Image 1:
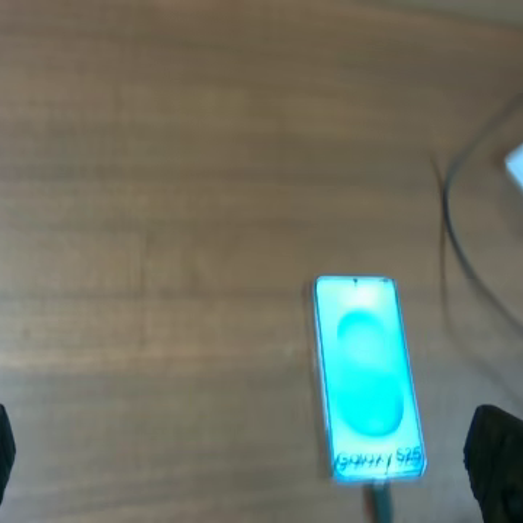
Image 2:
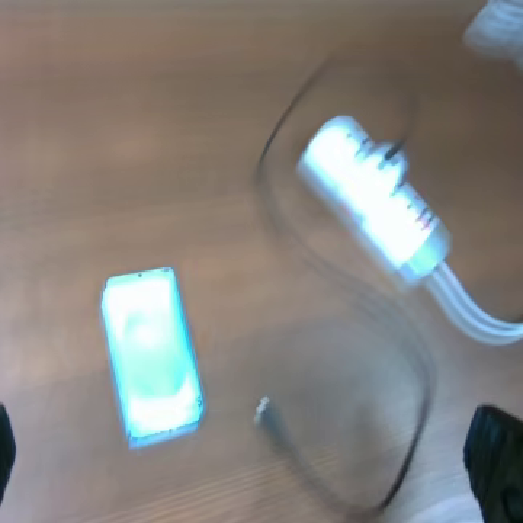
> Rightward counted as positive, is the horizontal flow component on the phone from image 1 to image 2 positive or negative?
negative
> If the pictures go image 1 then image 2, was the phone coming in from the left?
no
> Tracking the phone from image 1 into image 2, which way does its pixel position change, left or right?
left
